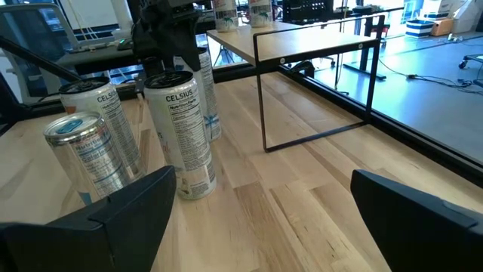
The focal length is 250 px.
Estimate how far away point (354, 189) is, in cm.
10.8
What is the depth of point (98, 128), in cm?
23.7
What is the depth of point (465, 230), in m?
0.062
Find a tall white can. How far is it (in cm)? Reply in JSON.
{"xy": [229, 20], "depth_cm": 58.5}
